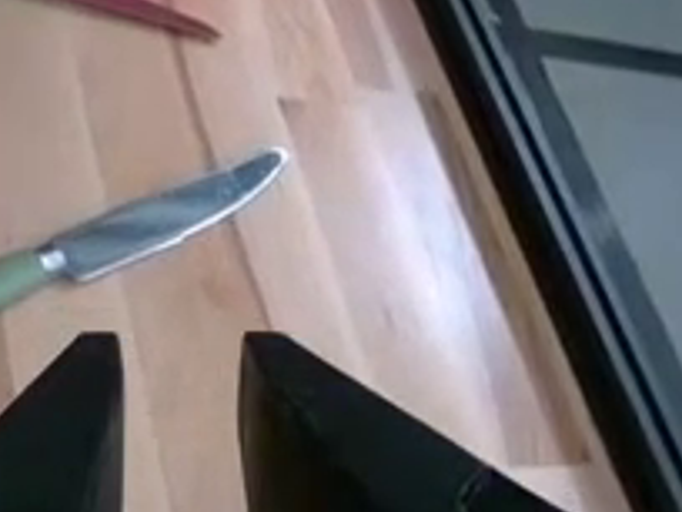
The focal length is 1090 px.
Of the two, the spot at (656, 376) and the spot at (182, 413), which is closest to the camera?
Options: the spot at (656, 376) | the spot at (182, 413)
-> the spot at (182, 413)
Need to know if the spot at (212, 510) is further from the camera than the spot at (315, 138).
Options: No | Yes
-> No
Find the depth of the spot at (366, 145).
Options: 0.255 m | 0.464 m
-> 0.464 m
